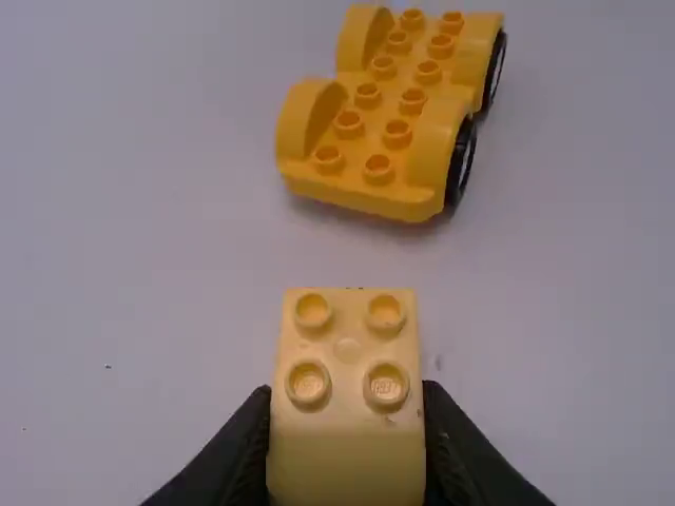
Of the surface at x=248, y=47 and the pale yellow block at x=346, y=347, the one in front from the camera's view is the pale yellow block at x=346, y=347.
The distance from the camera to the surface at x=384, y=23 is 15.4 cm.
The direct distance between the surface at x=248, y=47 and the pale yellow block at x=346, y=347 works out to 18.2 cm.
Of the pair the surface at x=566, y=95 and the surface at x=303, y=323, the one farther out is the surface at x=566, y=95.
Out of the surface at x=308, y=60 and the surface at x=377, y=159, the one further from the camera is the surface at x=308, y=60.
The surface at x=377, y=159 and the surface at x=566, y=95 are 9.2 cm apart.
